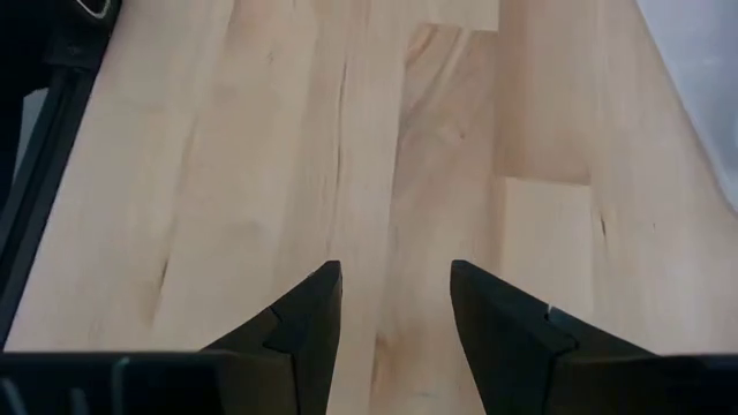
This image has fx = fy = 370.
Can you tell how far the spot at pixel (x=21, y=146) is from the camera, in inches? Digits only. 6.8
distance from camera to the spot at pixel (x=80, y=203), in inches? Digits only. 6.6
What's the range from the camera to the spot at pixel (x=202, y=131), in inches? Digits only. 7.0
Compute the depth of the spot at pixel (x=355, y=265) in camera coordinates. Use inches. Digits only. 6.5
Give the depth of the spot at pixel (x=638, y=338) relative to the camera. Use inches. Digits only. 6.3
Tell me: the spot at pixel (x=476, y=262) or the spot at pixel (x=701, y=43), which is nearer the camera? spot at pixel (x=476, y=262)
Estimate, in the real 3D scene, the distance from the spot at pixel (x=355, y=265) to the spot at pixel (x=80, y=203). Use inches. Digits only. 5.1
